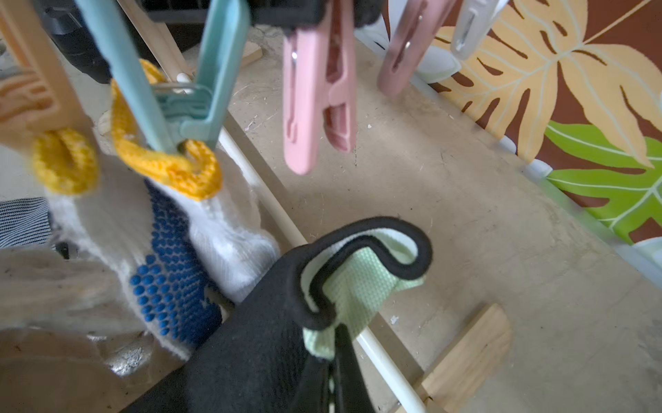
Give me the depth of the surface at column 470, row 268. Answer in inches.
Looks like 9.3 inches.
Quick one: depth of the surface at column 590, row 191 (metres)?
0.271 metres.
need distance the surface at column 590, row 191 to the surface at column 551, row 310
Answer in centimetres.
My estimate is 15.0 centimetres.
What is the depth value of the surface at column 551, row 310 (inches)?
I'd say 8.8 inches.
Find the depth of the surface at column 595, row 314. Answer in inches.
It's 8.8 inches away.
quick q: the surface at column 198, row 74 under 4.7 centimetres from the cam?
No.
